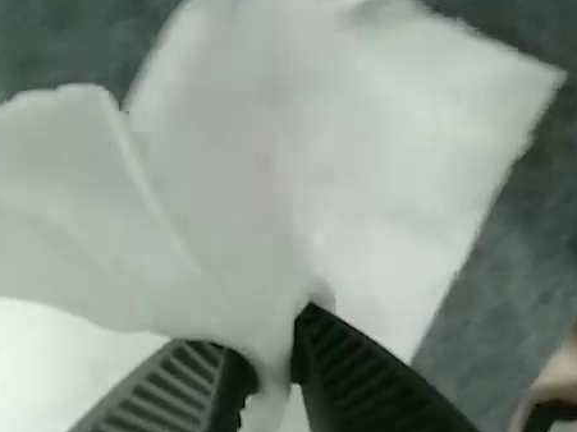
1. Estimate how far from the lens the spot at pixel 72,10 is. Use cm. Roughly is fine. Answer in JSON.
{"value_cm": 18}
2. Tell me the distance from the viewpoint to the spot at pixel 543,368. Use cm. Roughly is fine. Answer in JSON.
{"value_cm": 20}
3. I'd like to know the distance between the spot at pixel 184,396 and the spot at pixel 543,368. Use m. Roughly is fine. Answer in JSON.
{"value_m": 0.15}
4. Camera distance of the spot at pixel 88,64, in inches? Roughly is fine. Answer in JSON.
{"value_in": 7}
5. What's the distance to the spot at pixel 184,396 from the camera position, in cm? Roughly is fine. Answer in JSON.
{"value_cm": 10}
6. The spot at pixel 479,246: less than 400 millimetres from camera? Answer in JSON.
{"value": true}
